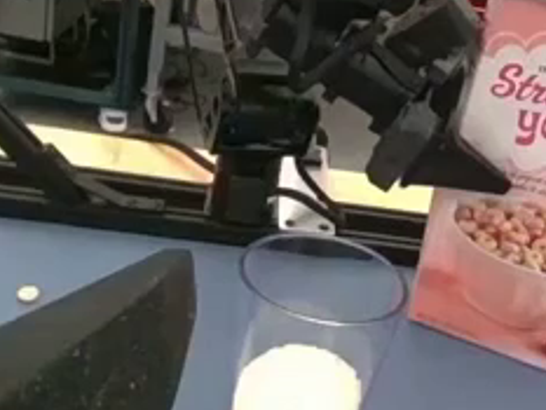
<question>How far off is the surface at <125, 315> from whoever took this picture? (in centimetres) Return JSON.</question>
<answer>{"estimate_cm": 8.9}</answer>
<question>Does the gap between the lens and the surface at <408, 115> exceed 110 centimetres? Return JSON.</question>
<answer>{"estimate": false}</answer>
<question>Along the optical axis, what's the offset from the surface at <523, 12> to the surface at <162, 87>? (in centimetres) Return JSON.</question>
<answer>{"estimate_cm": 239.9}</answer>
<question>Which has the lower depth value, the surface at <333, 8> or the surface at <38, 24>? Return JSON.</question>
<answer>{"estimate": "surface at <333, 8>"}</answer>
